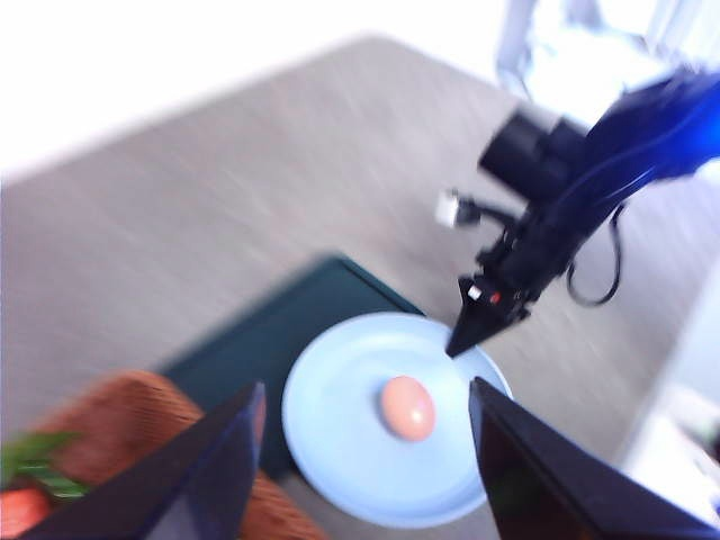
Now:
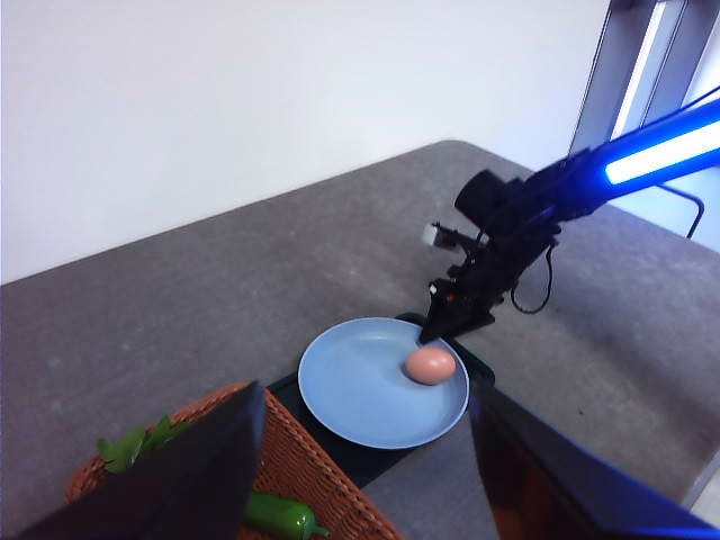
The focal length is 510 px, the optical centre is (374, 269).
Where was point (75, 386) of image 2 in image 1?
out of view
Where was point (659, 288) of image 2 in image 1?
hidden
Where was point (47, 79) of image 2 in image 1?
out of view
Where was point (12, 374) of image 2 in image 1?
out of view
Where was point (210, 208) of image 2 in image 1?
[87, 142]
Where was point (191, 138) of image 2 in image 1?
[43, 55]
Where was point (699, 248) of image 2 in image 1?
hidden
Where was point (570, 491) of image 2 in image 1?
on the gripper
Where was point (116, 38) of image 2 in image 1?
out of view
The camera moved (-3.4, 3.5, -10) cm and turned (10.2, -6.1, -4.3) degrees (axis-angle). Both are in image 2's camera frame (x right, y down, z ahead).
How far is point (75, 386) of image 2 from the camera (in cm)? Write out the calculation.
Same point in image 1: out of view, so can't triangulate
Depth by eye ≈ 60.5 cm
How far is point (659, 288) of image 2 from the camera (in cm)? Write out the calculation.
Same point in image 1: hidden, so can't triangulate
Depth by eye ≈ 83.1 cm
